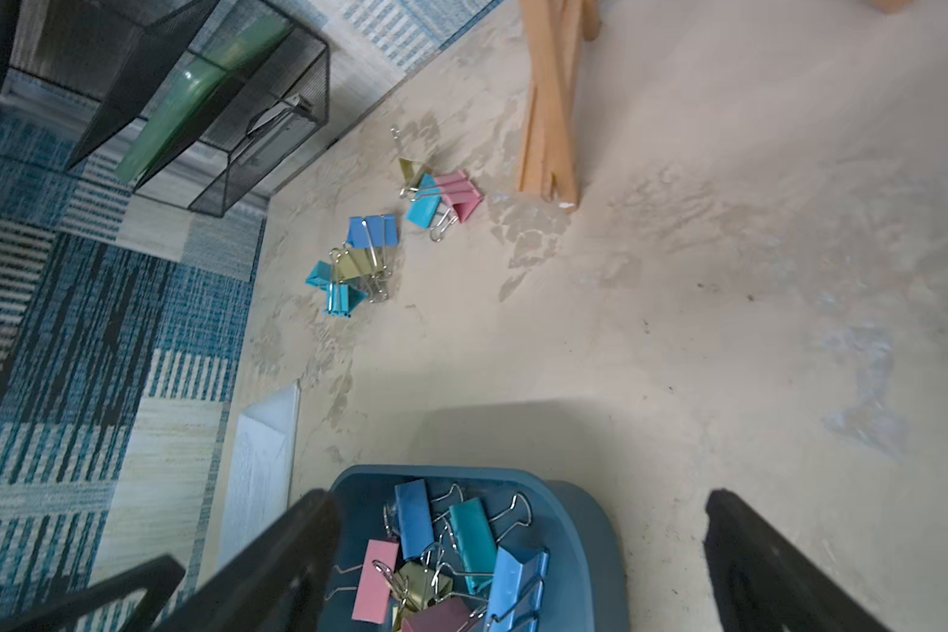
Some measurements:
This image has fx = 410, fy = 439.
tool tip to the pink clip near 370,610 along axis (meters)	0.115
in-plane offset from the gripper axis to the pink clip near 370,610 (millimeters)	116 left, 264 down
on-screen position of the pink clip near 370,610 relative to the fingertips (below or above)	below
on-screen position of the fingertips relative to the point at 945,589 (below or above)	above
